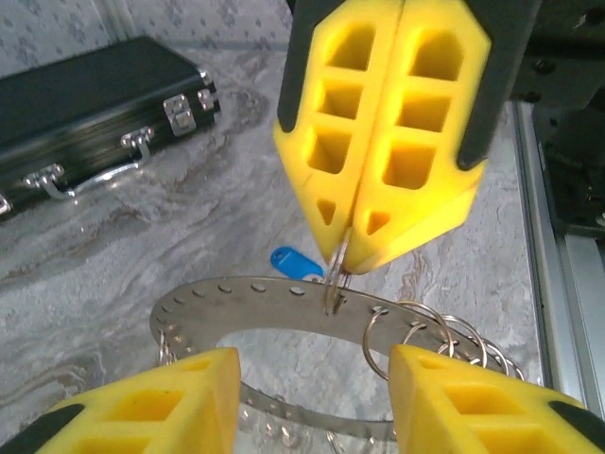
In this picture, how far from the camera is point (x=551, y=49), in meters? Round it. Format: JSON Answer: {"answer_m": 0.11}
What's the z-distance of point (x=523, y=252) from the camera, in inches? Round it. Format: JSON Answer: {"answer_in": 11}
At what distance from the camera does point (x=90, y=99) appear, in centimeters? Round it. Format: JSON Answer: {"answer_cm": 38}
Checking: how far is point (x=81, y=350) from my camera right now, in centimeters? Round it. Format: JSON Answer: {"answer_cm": 26}
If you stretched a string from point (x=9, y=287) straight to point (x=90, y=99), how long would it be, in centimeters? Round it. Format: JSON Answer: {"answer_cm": 20}
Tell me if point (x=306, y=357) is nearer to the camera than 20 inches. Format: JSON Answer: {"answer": true}
